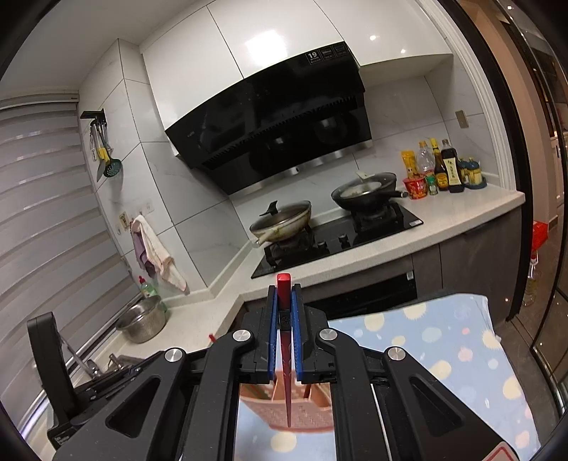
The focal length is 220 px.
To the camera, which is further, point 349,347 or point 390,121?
point 390,121

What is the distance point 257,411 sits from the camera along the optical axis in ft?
0.959

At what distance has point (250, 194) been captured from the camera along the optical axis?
51.91 inches

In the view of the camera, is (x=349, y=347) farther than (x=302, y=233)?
No

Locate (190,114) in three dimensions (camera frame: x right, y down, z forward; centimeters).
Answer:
(-41.6, -54.6, 79.1)

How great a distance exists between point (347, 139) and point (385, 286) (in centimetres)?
74.4

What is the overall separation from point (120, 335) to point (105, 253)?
0.421 metres

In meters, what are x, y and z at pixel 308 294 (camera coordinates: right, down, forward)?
(0.087, 0.213, 0.810)

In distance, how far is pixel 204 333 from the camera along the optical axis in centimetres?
65.7

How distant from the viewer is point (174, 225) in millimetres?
815

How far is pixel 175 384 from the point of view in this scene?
1.95 inches

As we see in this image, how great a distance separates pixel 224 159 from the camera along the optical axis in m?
1.037

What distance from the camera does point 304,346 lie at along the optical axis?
73mm

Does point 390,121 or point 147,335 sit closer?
point 147,335

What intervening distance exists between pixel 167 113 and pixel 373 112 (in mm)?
1097

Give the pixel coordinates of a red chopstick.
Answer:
[285, 383]

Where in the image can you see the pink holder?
(294, 415)

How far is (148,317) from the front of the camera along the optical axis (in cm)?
73.2

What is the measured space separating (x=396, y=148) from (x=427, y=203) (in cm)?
39.7
